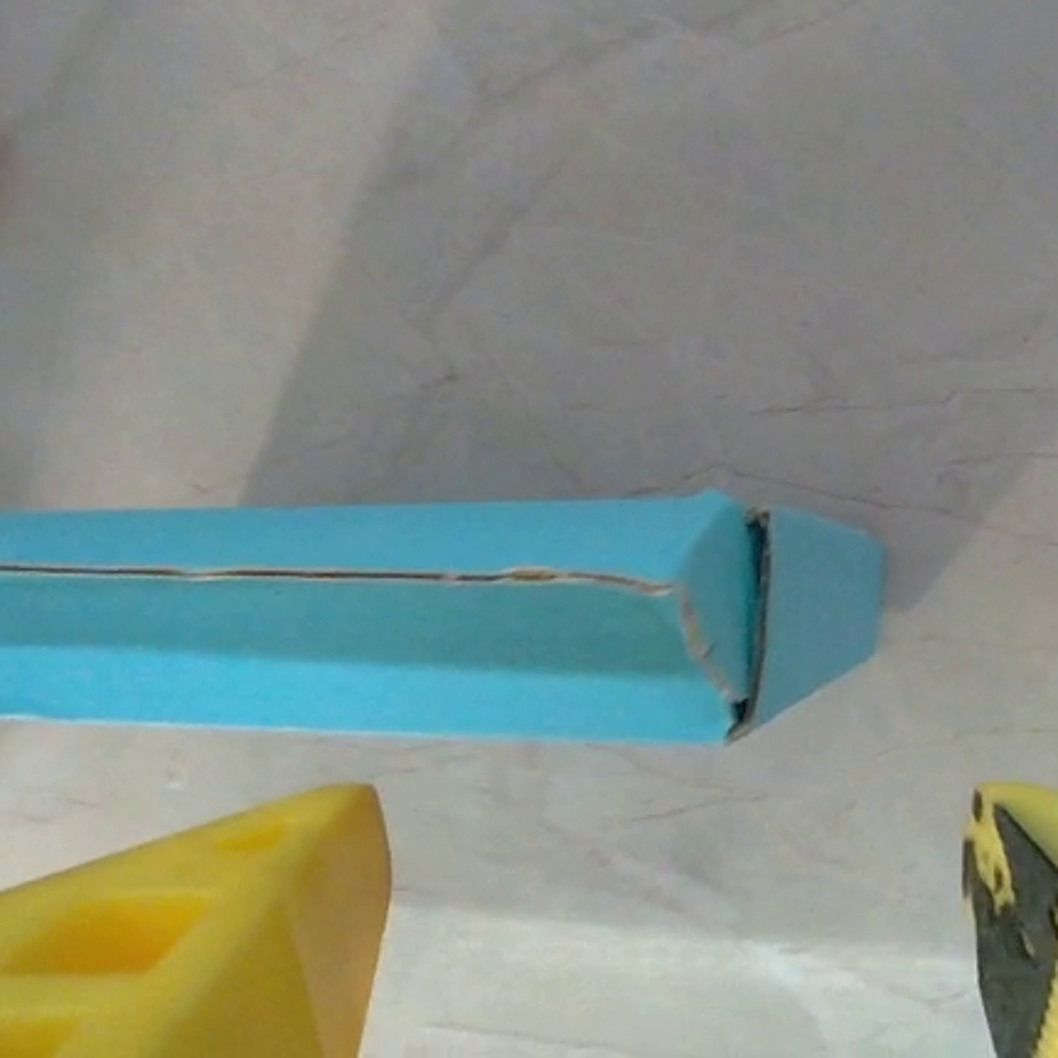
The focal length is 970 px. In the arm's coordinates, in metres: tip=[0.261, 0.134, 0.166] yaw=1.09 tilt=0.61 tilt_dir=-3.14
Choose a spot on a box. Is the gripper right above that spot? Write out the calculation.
Box: pixel (601, 621)
Going straight down, the gripper lands at: (858, 655)
Error right in the picture ≈ -0.009 m
Error up in the picture ≈ 0.020 m
Picture right, in the arm's axes = (cos(yaw), sin(yaw)) = (cos(1.09), sin(1.09)) = (0.462, 0.887)
Picture up, in the arm's axes = (-sin(yaw), cos(yaw)) = (-0.887, 0.462)
Move = error right × picture right + error up × picture up = -0.009 × (0.462, 0.887) + 0.020 × (-0.887, 0.462) = (-0.022, 0.001) m
Target = tip + move = (0.261, 0.134) + (-0.022, 0.001) = (0.239, 0.135) m
Distance to move = √((-0.022)² + 0.001²) = 0.022 m
Lined up (within 0.02 m)? 0.022 ≥ 0.02, so no
